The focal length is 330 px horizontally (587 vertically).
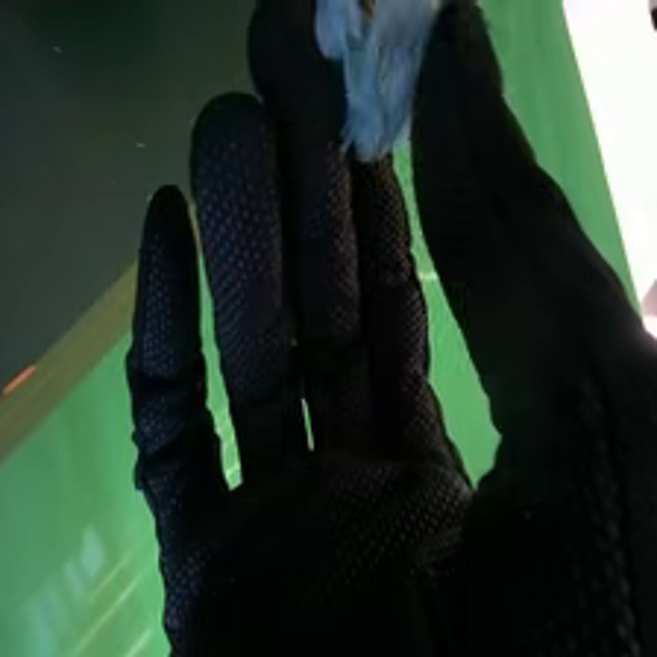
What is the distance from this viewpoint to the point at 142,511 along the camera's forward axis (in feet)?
2.298

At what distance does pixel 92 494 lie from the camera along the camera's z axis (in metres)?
0.687

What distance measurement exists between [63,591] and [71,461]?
148 millimetres

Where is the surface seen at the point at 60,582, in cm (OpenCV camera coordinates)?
(-55.7, 29.6, 67.5)

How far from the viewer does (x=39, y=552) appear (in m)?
0.672

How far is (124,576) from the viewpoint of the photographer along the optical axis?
688mm

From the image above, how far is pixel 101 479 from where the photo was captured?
27.13 inches

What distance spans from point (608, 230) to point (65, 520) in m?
1.401

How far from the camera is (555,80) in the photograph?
0.861 meters

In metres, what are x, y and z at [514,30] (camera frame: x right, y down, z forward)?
(0.452, -0.410, 0.811)

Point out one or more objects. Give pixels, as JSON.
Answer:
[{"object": "pale blue flower", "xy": [376, 74]}]

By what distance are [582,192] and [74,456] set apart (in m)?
1.289

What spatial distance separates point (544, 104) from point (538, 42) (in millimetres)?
88

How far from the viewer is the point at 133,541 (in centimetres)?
69.1

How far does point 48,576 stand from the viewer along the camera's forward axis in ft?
2.203
